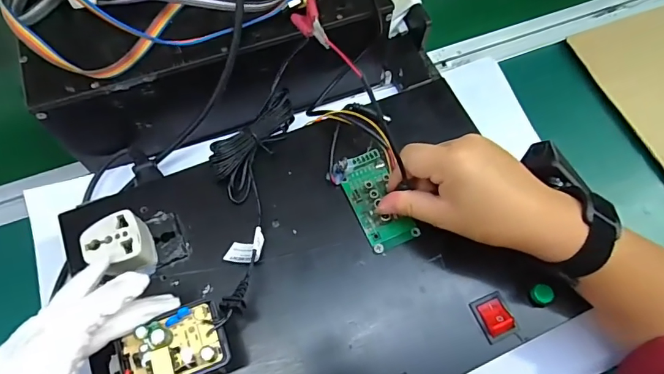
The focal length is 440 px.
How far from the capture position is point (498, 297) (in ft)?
1.066

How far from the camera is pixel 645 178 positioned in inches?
17.72

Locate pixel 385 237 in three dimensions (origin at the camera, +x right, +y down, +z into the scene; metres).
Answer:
(0.042, 0.039, 0.339)

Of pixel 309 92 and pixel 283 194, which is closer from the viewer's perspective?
pixel 283 194

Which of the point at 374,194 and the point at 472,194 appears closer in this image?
the point at 472,194

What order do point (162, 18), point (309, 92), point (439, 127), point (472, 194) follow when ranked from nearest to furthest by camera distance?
point (472, 194) < point (162, 18) < point (439, 127) < point (309, 92)

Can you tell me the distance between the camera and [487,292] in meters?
0.325

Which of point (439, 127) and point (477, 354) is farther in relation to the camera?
point (439, 127)

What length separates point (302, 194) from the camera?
355mm

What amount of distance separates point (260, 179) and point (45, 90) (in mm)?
171

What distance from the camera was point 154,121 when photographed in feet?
1.350

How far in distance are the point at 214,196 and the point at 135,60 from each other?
0.119 metres

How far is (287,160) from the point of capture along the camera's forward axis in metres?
0.365

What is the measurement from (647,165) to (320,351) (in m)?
0.384

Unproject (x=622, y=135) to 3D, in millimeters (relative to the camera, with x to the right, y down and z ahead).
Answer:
(307, -55, 462)

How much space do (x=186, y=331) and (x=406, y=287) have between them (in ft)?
0.519

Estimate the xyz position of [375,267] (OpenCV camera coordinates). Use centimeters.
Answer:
(3.3, 6.1, 33.1)

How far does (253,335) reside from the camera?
312mm

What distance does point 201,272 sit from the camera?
1.058 feet

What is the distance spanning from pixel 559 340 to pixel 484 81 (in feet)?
0.884

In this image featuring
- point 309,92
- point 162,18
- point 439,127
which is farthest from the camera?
point 309,92

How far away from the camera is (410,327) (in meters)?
0.315

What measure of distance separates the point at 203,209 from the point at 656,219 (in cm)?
45.1
